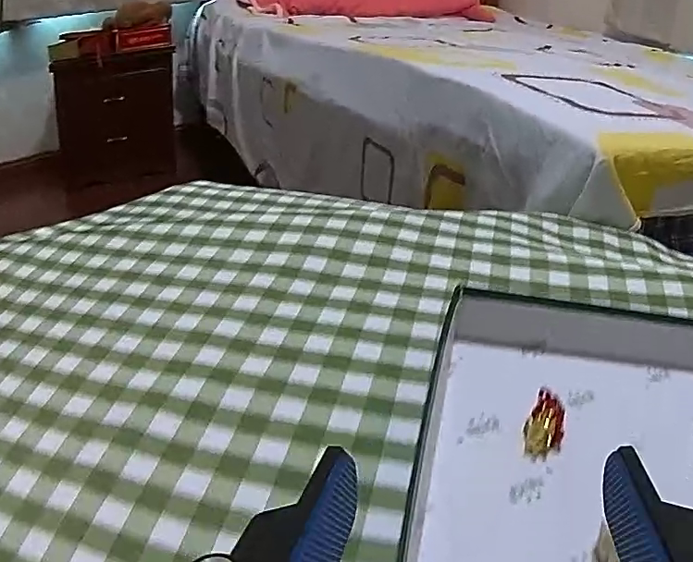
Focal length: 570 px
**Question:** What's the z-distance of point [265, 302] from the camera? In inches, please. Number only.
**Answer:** 14.6

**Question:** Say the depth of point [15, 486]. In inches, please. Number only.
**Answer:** 9.1

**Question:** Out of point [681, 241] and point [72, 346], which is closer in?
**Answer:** point [72, 346]

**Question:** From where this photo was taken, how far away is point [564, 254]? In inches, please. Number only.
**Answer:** 16.5

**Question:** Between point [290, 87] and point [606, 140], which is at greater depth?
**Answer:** point [290, 87]

